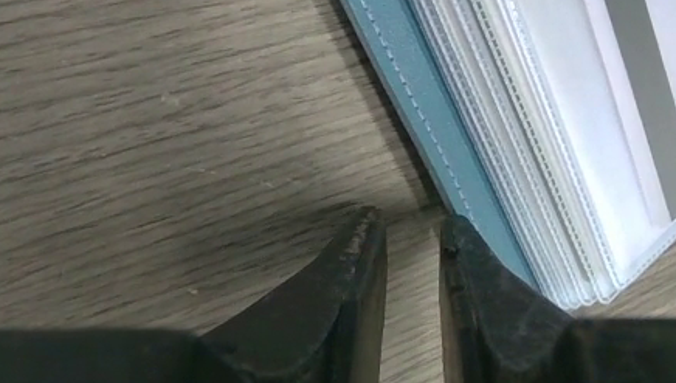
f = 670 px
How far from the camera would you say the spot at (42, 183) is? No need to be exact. approximately 0.13 m
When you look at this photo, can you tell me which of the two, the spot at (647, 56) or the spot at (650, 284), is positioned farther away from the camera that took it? the spot at (650, 284)
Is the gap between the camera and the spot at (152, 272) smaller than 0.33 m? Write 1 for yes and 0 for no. 1
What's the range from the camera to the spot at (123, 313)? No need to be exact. approximately 0.14 m
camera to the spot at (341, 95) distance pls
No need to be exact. approximately 0.14 m
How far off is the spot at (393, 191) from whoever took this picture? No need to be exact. approximately 0.15 m
